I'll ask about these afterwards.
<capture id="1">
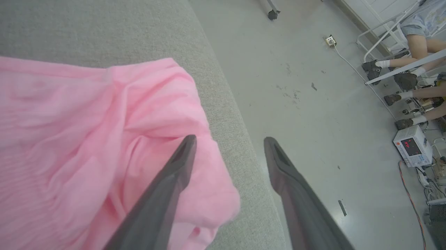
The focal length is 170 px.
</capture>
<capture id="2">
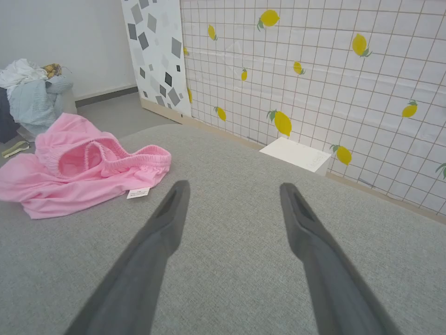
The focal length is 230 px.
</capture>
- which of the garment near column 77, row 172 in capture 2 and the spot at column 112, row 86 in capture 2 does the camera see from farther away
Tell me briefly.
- The spot at column 112, row 86 in capture 2, I'd say.
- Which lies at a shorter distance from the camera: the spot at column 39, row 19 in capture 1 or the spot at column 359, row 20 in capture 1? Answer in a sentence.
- The nearer one is the spot at column 39, row 19 in capture 1.
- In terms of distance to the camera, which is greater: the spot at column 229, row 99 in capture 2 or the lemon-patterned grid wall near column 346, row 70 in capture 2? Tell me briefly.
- Farther: the spot at column 229, row 99 in capture 2
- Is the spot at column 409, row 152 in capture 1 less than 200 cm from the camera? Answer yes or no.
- yes
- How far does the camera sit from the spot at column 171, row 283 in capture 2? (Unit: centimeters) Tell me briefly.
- About 21 cm from the camera.
